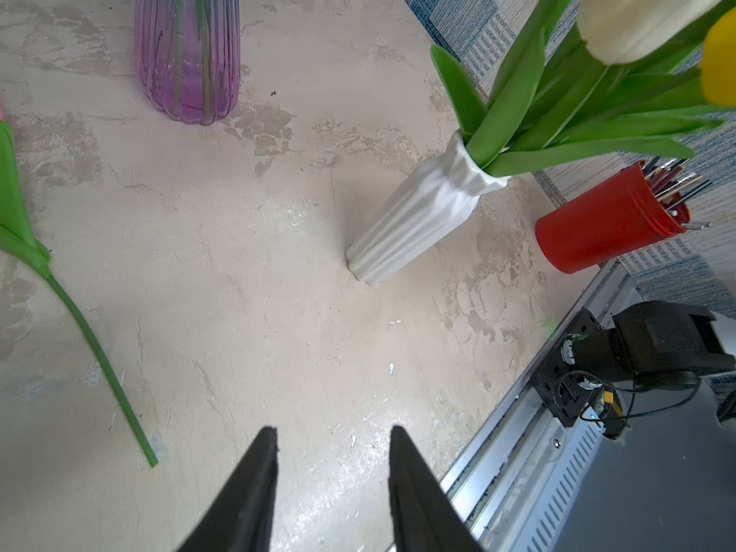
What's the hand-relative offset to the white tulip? 11.1 centimeters to the right, then 11.1 centimeters up, then 8.1 centimeters forward.
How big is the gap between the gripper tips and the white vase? Roughly 19.3 centimeters.
